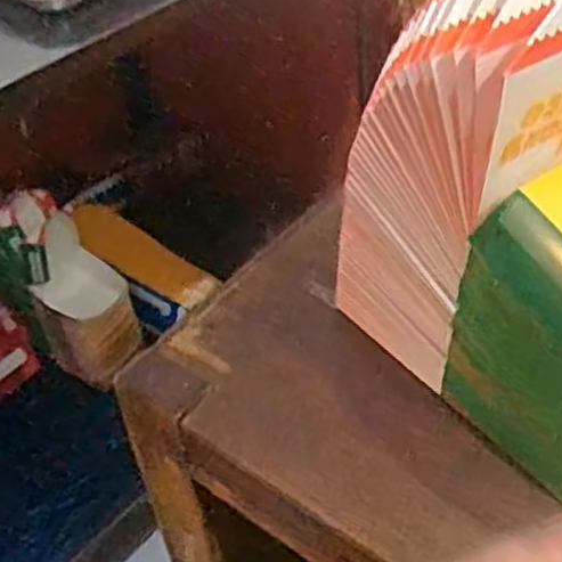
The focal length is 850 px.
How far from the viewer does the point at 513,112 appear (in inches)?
14.77

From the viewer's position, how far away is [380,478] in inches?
19.99

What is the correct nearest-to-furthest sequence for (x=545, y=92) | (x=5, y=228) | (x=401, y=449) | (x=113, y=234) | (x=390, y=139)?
(x=545, y=92)
(x=390, y=139)
(x=401, y=449)
(x=5, y=228)
(x=113, y=234)

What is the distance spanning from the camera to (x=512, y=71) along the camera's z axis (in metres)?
0.360

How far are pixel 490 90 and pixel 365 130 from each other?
0.387 ft

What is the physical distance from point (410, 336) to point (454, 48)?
0.209 meters

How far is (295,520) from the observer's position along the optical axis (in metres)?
0.512

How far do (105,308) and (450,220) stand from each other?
94.8cm

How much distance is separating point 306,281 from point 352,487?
0.602 feet

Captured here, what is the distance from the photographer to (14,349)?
1323mm

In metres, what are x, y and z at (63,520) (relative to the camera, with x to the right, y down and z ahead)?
(-0.320, 0.352, 1.278)

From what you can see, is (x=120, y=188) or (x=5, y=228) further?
(x=120, y=188)

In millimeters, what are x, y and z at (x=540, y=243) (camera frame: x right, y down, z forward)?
(123, -18, 397)

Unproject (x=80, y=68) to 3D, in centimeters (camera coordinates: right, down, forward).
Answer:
(-28.5, -30.2, 120.9)

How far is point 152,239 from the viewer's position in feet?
4.543

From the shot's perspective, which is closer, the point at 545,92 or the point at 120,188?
the point at 545,92

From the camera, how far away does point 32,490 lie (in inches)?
52.14

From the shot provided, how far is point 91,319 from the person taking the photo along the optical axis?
4.314 feet

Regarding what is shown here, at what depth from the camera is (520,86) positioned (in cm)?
36.5

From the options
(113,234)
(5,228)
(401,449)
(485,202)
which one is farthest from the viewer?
(113,234)

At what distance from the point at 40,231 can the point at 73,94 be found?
203mm

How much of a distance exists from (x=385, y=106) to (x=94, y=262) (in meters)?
0.913

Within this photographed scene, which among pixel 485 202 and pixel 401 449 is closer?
pixel 485 202
